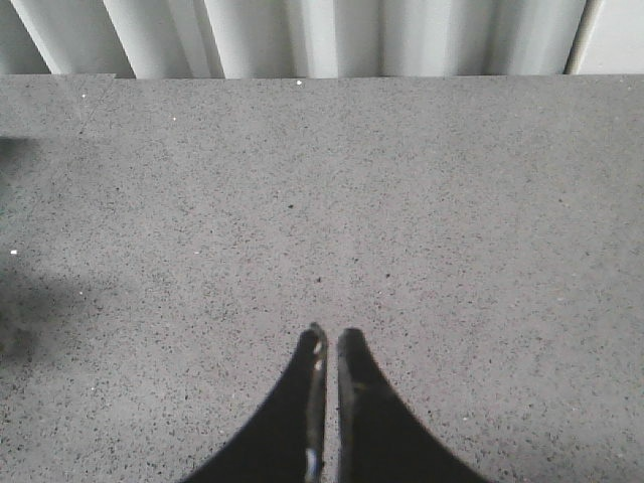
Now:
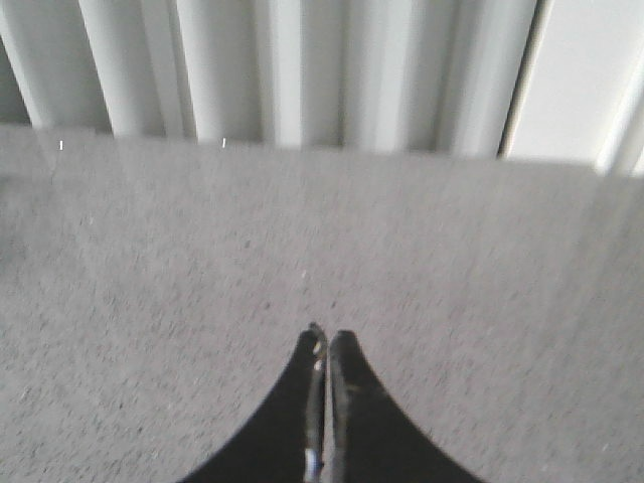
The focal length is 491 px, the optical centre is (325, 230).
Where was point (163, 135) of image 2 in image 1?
[189, 77]
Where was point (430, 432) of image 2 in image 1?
[497, 418]
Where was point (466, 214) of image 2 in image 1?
[529, 154]
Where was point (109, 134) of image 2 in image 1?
[131, 79]
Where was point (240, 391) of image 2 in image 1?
hidden
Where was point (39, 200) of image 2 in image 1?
[73, 165]
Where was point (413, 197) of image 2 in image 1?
[468, 135]
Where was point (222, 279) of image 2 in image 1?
[270, 250]
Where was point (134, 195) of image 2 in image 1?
[167, 153]
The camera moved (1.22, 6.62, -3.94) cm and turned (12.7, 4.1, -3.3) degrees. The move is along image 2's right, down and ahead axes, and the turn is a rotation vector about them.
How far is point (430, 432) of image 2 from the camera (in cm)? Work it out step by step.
Same point in image 1: (497, 418)
Lens distortion: small
With the camera's turn undone = (497, 418) rotated by (-12.7, -4.1, 3.3) degrees = (461, 561)
Disparity in y = 561 − 432 = 129 px
Pixels from centre = 561 − 230 = 331 px
Depth = (focal length × move down − pixels from centre × move ahead) ÷ disparity = (491 × 6.62 − 331 × (-3.94)) ÷ 129 = (3250.42 − (-1304.14)) ÷ 129 = 4554.56 ÷ 129 = 35.3 cm
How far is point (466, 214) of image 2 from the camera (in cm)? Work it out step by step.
Same point in image 1: (529, 154)
Lens distortion: small
With the camera's turn undone = (529, 154) rotated by (-12.7, -4.1, 3.3) degrees = (488, 274)
Disparity in y = 274 − 214 = 60 px
Pixels from centre = 274 − 230 = 44 px
Depth = (focal length × move down − pixels from centre × move ahead) ÷ disparity = (491 × 6.62 − 44 × (-3.94)) ÷ 60 = (3250.42 − (-173.36)) ÷ 60 = 3423.78 ÷ 60 = 57.1 cm
